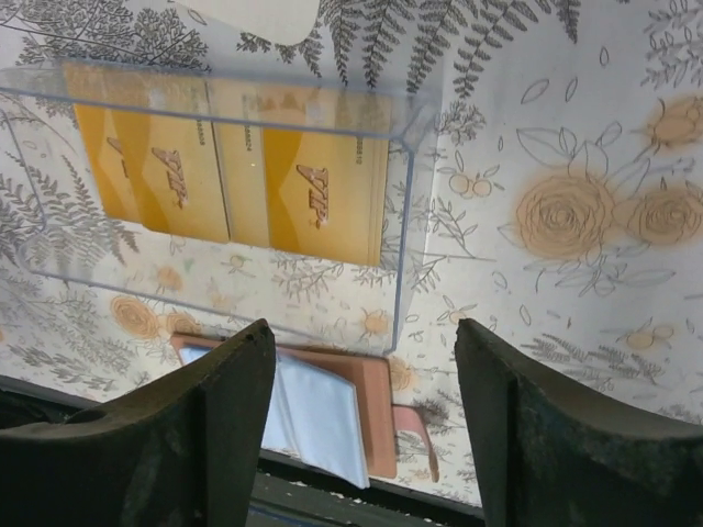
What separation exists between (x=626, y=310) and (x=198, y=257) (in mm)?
237

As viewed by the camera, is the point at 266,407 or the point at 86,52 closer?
the point at 266,407

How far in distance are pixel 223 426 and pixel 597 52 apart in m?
0.18

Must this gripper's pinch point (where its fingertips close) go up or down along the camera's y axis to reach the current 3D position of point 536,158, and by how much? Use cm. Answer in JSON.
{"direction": "up", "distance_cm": 6.4}

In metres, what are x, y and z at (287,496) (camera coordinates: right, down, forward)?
(-0.056, 0.203, 0.410)

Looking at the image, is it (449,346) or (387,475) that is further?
(387,475)

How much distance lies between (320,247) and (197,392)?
0.17m

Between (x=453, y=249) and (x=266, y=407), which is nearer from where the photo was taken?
(x=266, y=407)

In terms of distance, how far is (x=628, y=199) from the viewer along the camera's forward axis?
195mm

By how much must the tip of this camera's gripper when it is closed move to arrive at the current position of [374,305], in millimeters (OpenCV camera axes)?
(9, 4, 120)

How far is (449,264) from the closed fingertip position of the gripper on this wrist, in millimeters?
103

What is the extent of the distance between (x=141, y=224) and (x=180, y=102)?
82mm

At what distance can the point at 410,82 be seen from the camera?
0.655ft

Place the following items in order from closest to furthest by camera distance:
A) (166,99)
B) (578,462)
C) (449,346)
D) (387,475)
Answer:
(578,462) < (166,99) < (449,346) < (387,475)

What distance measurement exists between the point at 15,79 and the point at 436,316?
0.865 feet

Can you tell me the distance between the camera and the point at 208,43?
0.22 m

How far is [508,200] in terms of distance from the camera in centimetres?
21.2

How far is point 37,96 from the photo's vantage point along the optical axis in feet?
0.84

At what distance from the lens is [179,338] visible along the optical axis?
0.33m

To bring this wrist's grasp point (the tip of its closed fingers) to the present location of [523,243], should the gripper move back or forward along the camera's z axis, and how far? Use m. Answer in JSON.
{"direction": "forward", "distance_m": 0.071}

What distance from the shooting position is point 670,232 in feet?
0.65

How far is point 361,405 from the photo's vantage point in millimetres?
306

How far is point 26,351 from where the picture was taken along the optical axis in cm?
41.7

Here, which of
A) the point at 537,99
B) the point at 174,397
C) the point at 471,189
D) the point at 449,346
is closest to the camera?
the point at 174,397

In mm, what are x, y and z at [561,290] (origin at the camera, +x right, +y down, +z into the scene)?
(102, 13, 227)

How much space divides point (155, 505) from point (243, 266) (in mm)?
222

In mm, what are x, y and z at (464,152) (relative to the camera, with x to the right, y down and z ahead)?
(49, -49, 207)
